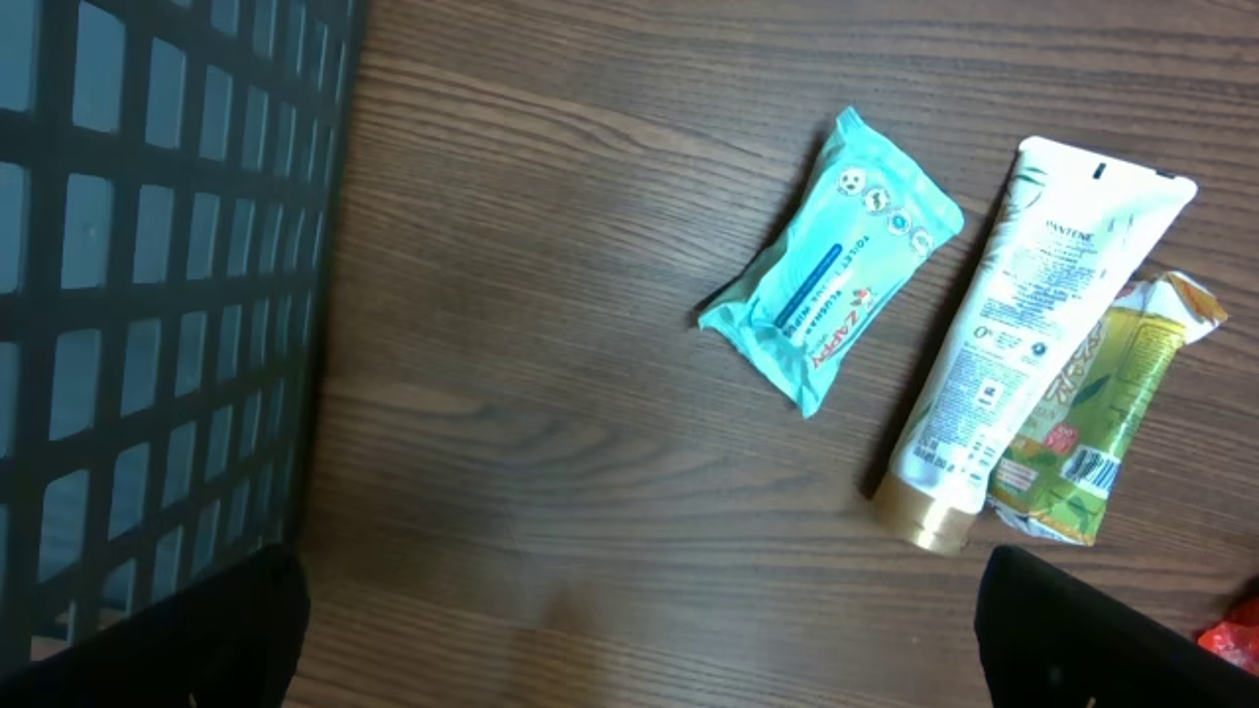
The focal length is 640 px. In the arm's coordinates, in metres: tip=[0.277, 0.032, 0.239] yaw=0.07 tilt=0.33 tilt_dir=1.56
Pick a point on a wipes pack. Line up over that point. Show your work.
Wipes pack: pixel (831, 260)
Spot straight below the gripper: (619, 359)
Offset right in the image ≈ 0.101 m
Offset up in the image ≈ 0.053 m
Image right, in the arm's axes = (cos(yaw), sin(yaw)) = (cos(0.07), sin(0.07)) = (0.998, 0.070)
Image up, in the arm's axes = (-sin(yaw), cos(yaw)) = (-0.070, 0.998)
Move = offset right × image right + offset up × image up = 0.101 × (0.998, 0.070) + 0.053 × (-0.070, 0.998) = (0.097, 0.060) m
Target = tip + move = (0.277, 0.032) + (0.097, 0.060) = (0.374, 0.092) m
Distance to move = √(0.097² + 0.060²) = 0.114 m
Already lined up (within 0.02 m)? 0.114 ≥ 0.02, so no
